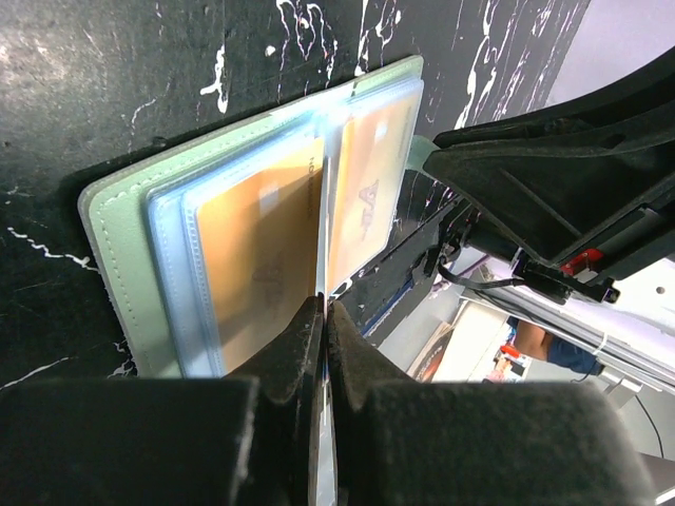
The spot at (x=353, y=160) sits 16.0 cm from the camera.
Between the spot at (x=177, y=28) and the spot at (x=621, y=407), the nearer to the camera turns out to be the spot at (x=177, y=28).
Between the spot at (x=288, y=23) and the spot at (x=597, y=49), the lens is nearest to the spot at (x=288, y=23).
